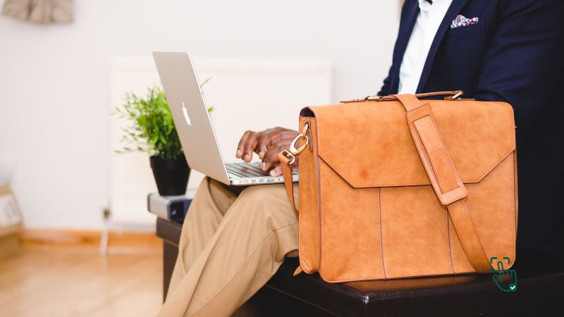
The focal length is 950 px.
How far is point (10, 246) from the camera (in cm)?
319.6
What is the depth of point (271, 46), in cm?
315.1
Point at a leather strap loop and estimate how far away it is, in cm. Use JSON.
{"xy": [444, 177], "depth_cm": 157.6}
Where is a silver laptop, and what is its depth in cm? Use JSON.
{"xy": [201, 124], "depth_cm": 183.1}
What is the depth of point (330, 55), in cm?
312.4
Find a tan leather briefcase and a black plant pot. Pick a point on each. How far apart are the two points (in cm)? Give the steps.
Tan leather briefcase: at (405, 187), depth: about 159.9 cm
Black plant pot: at (170, 175), depth: about 249.7 cm
Gap across the image: about 49.8 cm
Depth gap = 249.7 - 159.9 = 89.8 cm
Distance = sqrt(gap across the image^2 + depth gap^2) = sqrt(49.8^2 + 89.8^2) = 102.7 cm
